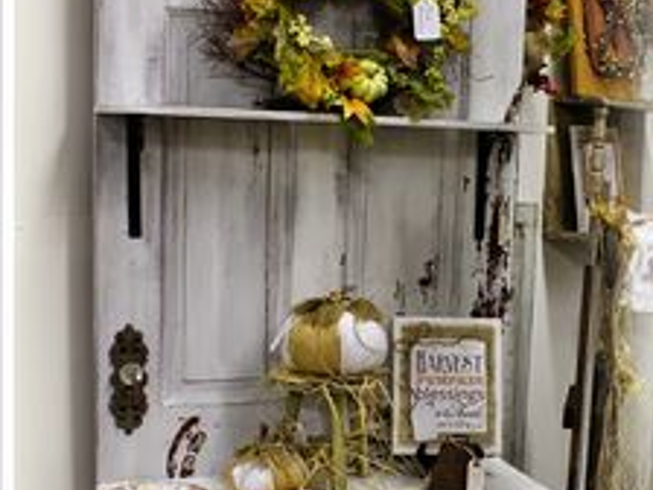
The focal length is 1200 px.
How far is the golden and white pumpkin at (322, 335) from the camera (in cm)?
205.9
